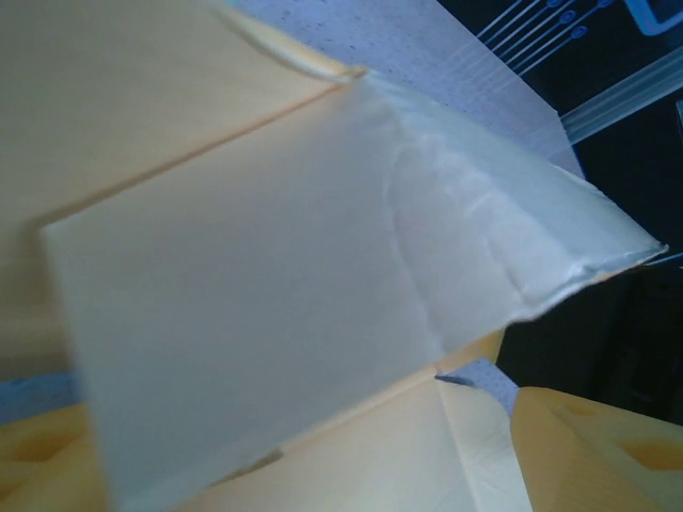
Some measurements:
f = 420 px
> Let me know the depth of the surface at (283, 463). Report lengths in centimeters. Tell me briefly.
The camera is separated from the surface at (283, 463) by 14.0 centimeters.
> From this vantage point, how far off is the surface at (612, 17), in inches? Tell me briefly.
In this image, the depth of the surface at (612, 17) is roughly 20.4 inches.
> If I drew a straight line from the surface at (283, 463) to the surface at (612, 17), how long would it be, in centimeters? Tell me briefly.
Between the surface at (283, 463) and the surface at (612, 17), the distance is 64.2 centimeters.
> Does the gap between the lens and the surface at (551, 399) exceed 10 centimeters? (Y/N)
N
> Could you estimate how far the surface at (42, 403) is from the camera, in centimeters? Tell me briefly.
Seen from the camera, the surface at (42, 403) lies at a depth of 10.4 centimeters.
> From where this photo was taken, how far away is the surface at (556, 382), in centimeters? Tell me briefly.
The range from the camera to the surface at (556, 382) is 14.6 centimeters.
